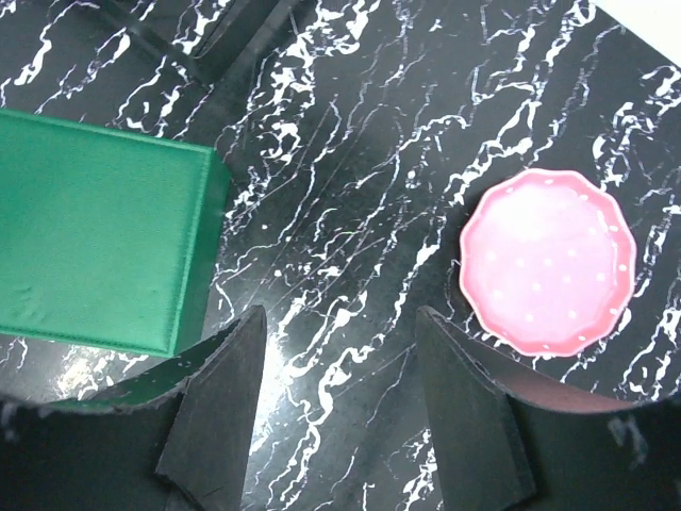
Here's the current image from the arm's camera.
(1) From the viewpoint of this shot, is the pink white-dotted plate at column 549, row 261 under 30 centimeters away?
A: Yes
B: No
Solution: B
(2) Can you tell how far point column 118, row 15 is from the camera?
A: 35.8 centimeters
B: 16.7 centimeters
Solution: A
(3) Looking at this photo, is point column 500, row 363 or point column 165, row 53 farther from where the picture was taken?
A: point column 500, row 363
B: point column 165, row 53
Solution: B
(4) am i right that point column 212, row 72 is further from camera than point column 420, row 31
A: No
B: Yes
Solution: A
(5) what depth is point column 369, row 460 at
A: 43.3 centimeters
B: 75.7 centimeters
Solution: A
